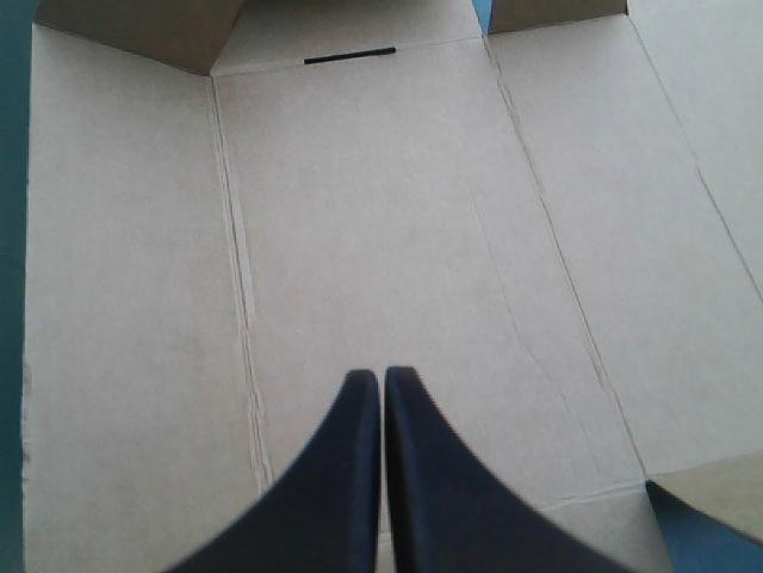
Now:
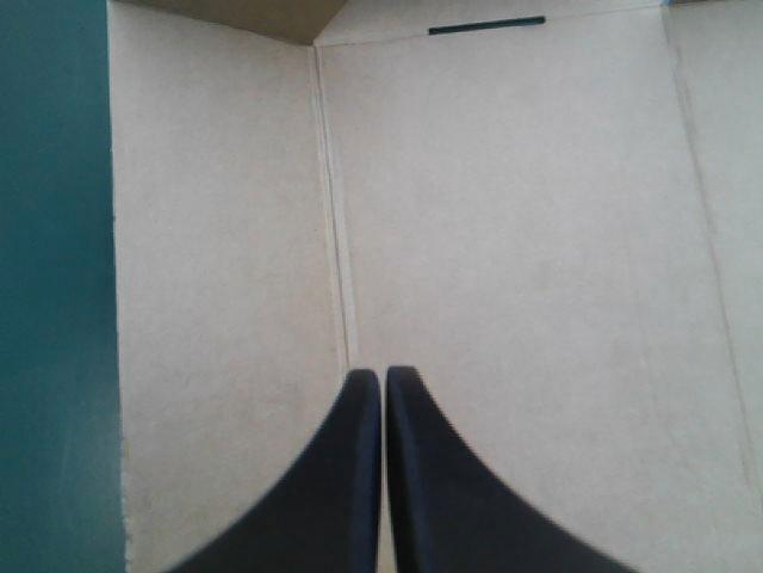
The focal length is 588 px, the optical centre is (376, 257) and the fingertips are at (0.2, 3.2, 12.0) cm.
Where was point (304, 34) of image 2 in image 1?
[200, 62]
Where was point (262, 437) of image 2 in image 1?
[163, 380]
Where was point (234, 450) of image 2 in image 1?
[136, 389]
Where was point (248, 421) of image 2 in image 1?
[151, 366]
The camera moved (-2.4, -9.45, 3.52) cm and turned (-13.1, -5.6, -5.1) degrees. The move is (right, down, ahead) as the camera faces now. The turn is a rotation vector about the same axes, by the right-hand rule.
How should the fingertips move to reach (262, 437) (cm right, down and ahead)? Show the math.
Same point in image 1: (163, 380)
Lens distortion: small
With the camera's turn undone = (163, 380) rotated by (13.1, 5.6, 5.1) degrees = (225, 226)
Shift in y = 226 - 437 = -211 px
Pixels from centre = 226 - 257 = -31 px
Depth = (focal length * move down - pixels from centre * move ahead) / shift = (588 * (-9.45) - (-31) * 3.52) / (-211) = (-5556.6 - (-109.12)) / (-211) = -5447.48 / (-211) = 25.8 cm
Right of the camera = (x - centre x) * depth / focal length = (262 - 376) * 25.8 / 588 = -5.0 cm
Down from the camera = (y - centre y) * depth / focal length = (437 - 257) * 25.8 / 588 = 7.9 cm
From the fingertips = (right, down, depth) - fingertips = (-5.0, 7.9, 25.8) - (0.2, 3.2, 12.0) = (-5.2, 4.7, 13.8) cm
Would closing now pinch that exact spot? no
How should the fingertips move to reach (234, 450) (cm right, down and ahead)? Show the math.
Same point in image 1: (136, 389)
Lens distortion: small
With the camera's turn undone = (136, 389) rotated by (13.1, 5.6, 5.1) degrees = (201, 232)
Shift in y = 232 - 450 = -218 px
Pixels from centre = 232 - 257 = -25 px
Depth = (focal length * move down - pixels from centre * move ahead) / shift = (588 * (-9.45) - (-25) * 3.52) / (-218) = (-5556.6 - (-88)) / (-218) = -5468.6 / (-218) = 25.1 cm
Right of the camera = (x - centre x) * depth / focal length = (234 - 376) * 25.1 / 588 = -6.1 cm
Down from the camera = (y - centre y) * depth / focal length = (450 - 257) * 25.1 / 588 = 8.2 cm
From the fingertips = (right, down, depth) - fingertips = (-6.1, 8.2, 25.1) - (0.2, 3.2, 12.0) = (-6.3, 5.0, 13.1) cm
Would closing now pinch that exact spot? no
